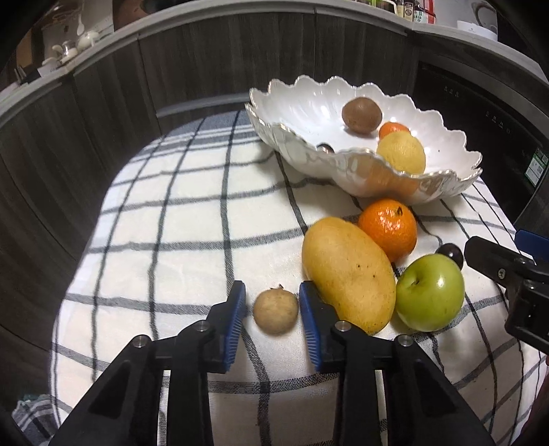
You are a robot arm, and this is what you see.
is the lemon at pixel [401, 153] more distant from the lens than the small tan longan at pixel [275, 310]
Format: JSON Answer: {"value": true}
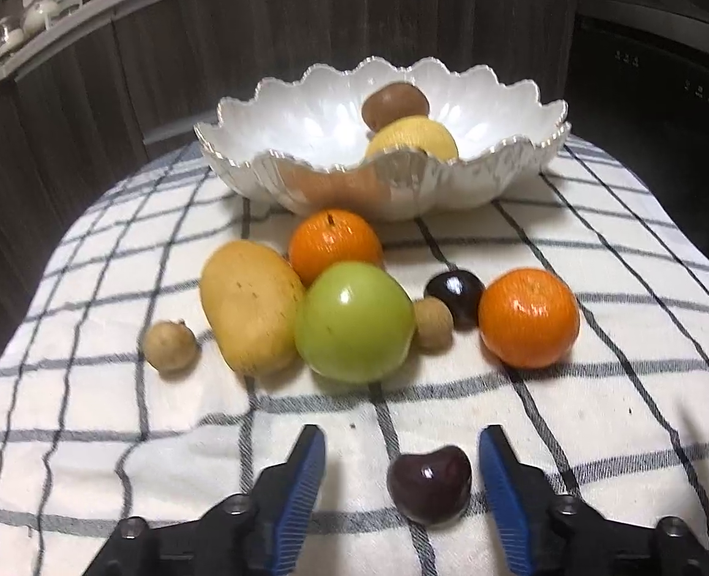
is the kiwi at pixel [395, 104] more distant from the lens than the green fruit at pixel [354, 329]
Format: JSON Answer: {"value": true}
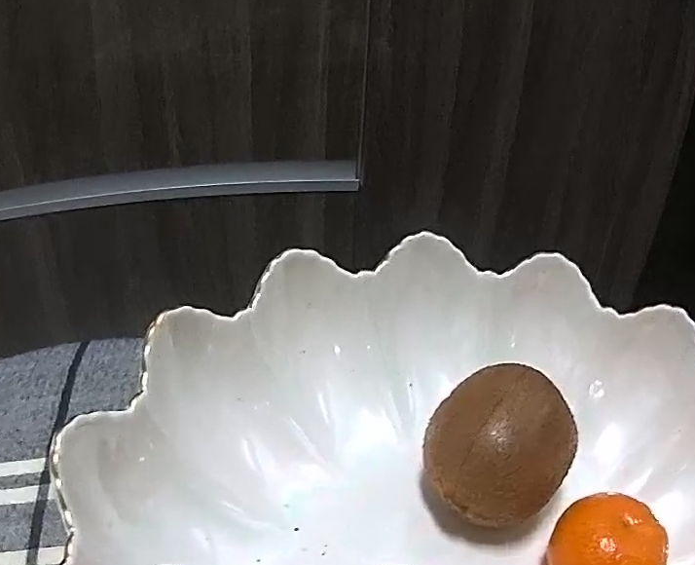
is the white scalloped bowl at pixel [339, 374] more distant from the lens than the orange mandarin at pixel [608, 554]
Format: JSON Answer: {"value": true}
